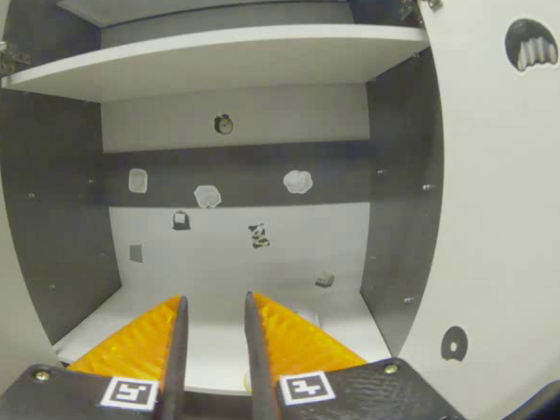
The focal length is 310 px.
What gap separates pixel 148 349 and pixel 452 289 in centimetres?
25.9

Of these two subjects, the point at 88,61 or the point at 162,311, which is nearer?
the point at 162,311

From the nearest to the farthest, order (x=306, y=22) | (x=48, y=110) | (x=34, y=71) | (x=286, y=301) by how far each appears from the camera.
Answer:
(x=34, y=71) → (x=48, y=110) → (x=306, y=22) → (x=286, y=301)

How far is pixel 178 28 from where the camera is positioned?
0.463m

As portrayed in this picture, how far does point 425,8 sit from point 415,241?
0.293 metres

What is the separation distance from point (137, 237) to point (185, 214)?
0.120 meters

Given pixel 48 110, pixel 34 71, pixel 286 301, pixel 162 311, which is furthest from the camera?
pixel 286 301

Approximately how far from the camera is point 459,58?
19.4 cm

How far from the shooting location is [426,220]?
32.8cm

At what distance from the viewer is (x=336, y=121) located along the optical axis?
544 millimetres

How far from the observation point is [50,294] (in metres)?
0.352

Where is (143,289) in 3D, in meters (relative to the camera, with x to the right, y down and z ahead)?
(-0.287, 0.206, 0.604)

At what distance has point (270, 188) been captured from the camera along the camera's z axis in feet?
1.868

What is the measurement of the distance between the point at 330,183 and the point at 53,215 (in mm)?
482

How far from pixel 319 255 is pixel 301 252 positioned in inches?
1.46

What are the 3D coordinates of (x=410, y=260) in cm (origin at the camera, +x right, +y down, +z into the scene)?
(17.3, 7.7, 37.2)

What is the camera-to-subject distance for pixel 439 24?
20.1 centimetres

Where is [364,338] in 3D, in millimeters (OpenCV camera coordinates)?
(149, 242, 459)

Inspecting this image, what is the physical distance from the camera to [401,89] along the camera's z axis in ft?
1.176

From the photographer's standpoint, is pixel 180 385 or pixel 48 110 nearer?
pixel 180 385

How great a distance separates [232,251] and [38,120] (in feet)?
1.441

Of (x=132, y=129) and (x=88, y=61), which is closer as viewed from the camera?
(x=88, y=61)

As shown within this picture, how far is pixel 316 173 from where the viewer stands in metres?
0.566
